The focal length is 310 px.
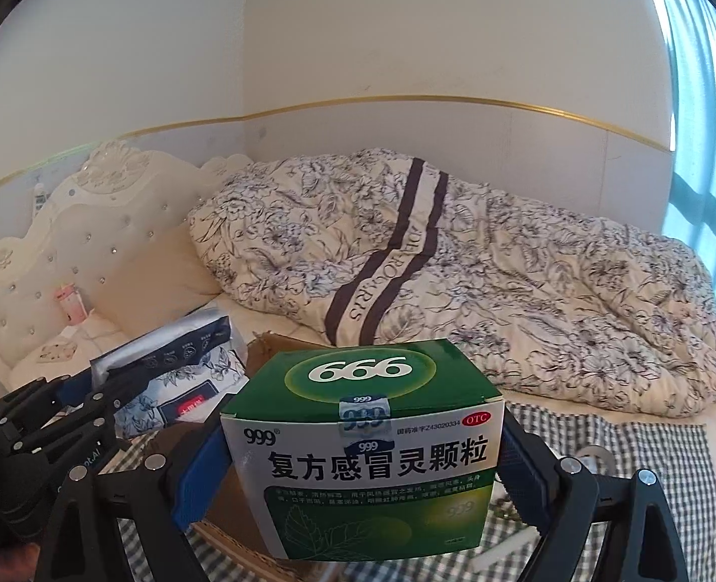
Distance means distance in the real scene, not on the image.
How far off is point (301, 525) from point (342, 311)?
56.3 cm

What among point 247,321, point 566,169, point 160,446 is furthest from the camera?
point 566,169

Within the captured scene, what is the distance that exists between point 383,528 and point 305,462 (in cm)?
3.7

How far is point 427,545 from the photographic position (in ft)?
0.262

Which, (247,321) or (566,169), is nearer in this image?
(247,321)

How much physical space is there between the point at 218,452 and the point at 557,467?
0.333 ft

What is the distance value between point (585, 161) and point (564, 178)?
0.120 meters

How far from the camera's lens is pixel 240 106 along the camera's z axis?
1404 mm

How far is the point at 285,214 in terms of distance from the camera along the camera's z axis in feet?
2.744

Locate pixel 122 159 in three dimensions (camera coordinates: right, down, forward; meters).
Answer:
(-0.919, -0.536, 0.869)

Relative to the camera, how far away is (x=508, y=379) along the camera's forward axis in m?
0.485

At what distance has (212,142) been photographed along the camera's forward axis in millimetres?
1307

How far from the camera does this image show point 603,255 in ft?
1.959

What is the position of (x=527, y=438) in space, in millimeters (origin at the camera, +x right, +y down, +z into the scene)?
(52, 44, 76)

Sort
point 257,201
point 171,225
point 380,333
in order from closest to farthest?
point 380,333 → point 257,201 → point 171,225

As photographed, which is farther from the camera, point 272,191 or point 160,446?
point 272,191

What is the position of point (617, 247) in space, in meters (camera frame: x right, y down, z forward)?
(0.666, -0.129, 0.586)

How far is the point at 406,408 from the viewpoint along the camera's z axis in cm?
8.2

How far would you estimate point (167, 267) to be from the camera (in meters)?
0.794

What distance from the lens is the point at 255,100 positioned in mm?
1381

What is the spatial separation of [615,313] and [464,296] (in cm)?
37.4

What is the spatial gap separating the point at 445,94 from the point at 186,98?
3.827 ft

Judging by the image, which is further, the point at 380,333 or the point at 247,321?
the point at 247,321
